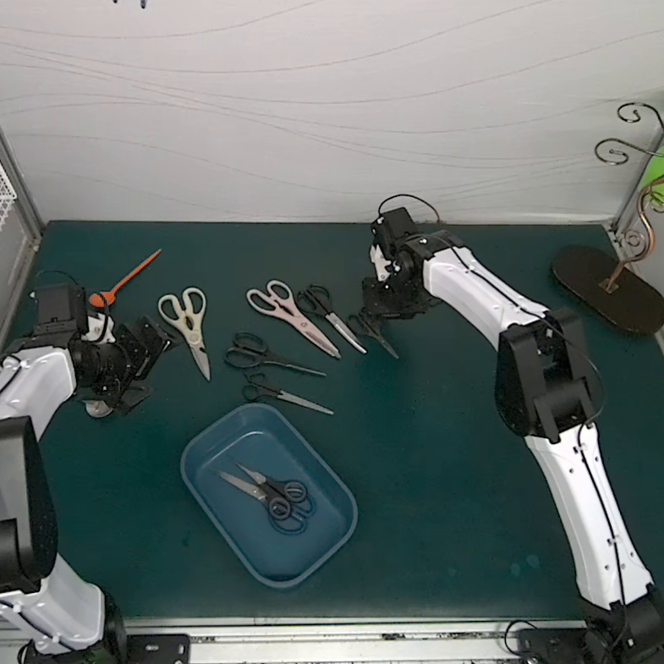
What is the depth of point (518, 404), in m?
0.670
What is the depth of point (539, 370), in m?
0.661
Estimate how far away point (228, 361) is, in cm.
103.6
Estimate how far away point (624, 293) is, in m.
1.110
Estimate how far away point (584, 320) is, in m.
1.103
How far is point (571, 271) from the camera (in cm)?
113.5
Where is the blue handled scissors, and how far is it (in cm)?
(299, 517), 86.1 cm
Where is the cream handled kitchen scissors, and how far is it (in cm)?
(187, 310), 109.4 cm
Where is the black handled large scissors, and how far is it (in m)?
(277, 496), 0.873 m
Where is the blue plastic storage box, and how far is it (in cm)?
(257, 437), 94.2 cm
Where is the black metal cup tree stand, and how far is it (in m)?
(592, 277), 1.125 m
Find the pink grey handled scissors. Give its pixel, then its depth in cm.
(276, 299), 111.5 cm
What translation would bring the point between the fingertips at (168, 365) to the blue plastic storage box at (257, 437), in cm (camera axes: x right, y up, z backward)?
13.2, -11.1, -1.4
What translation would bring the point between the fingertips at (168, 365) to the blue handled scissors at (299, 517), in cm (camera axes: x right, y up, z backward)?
19.7, -20.2, 6.7
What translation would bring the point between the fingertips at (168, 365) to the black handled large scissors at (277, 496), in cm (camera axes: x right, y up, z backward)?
16.6, -17.8, 5.5
